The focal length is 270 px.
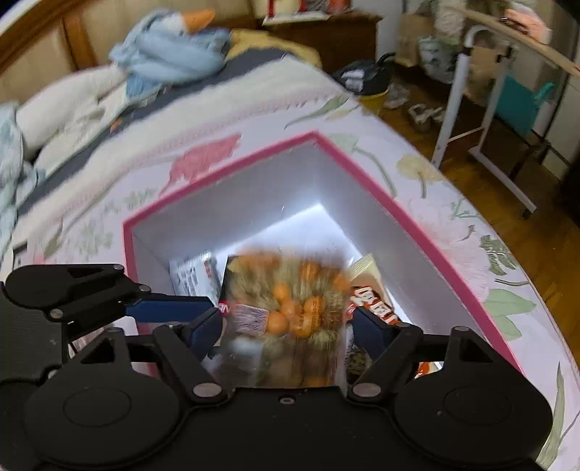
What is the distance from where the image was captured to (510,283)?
0.246 m

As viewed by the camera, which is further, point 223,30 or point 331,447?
point 223,30

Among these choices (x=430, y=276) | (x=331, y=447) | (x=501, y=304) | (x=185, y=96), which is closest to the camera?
(x=331, y=447)

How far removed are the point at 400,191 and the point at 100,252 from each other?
1.469ft

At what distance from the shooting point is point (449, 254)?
27.6 centimetres

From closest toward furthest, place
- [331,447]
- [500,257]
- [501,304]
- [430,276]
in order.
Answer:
[331,447], [430,276], [501,304], [500,257]

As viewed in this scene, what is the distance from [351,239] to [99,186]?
0.500 meters

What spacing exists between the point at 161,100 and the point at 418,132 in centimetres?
103.3

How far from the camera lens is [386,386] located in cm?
5.6

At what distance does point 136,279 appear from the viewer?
0.191 metres

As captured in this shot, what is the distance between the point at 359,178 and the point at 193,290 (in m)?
0.207

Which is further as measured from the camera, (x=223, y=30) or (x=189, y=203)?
(x=223, y=30)

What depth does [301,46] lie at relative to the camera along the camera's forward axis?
73.2 centimetres

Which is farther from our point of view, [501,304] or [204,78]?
[204,78]

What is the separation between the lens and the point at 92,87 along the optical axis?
561 millimetres

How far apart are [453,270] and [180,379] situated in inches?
6.94

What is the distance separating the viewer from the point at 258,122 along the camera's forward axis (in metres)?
0.471

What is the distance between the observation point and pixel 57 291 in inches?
4.11

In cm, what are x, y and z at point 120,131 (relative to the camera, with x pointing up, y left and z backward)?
(31.2, 42.7, -55.9)

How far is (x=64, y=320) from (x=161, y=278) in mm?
155

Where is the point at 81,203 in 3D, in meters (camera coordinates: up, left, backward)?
(0.098, 0.421, -0.438)

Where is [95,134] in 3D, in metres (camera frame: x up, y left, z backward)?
(0.324, 0.528, -0.564)

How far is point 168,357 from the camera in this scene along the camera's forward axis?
0.066 meters
